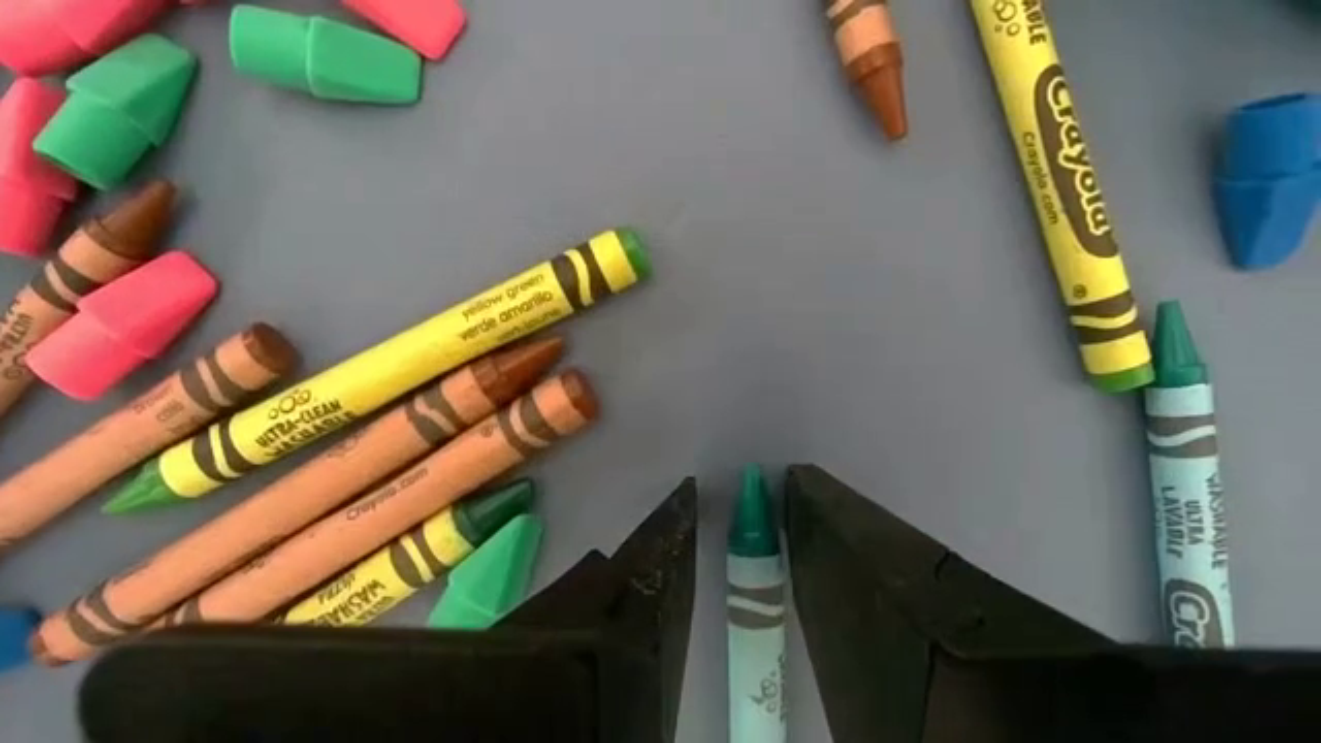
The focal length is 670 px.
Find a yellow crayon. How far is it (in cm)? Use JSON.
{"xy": [1016, 42], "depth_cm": 9.6}
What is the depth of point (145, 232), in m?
0.101
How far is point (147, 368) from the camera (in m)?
0.106
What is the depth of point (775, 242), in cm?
10.5
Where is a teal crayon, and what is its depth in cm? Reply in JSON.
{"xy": [1181, 442], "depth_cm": 10.1}
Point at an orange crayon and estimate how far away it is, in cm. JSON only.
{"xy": [126, 601], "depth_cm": 10.1}
